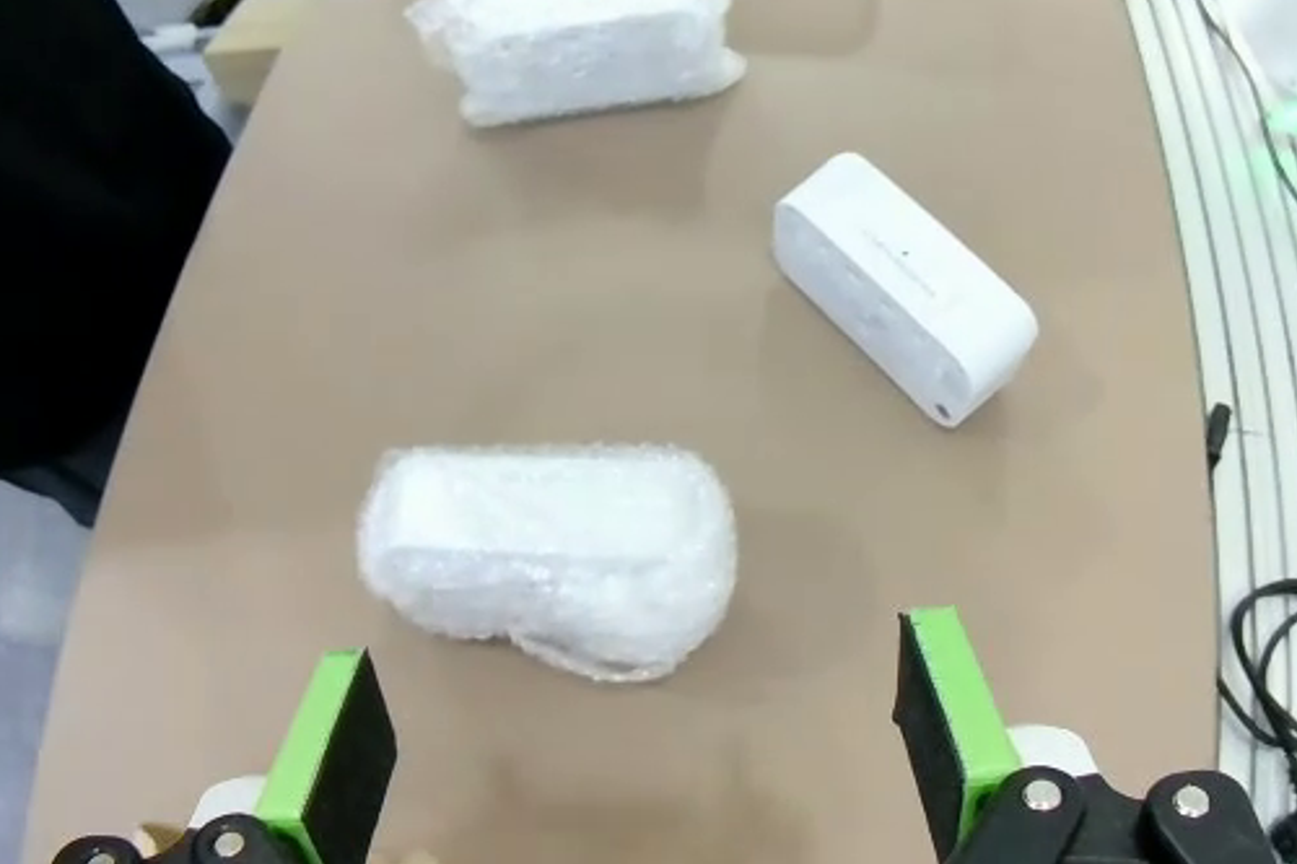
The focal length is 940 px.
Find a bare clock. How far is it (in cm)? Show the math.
Location: (904, 286)
Opposite edges: (798, 185), (1002, 384)
Size in the image = √((1002 − 798)² + (384 − 185)²) = 285 px
Actual size ≈ 13.5 cm
Depth = focal length × actual size ÷ size in the image = 940 × 13.5 ÷ 285 = 44.5 cm
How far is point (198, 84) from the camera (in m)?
1.698
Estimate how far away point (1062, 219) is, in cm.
50.9
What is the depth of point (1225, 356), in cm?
60.7
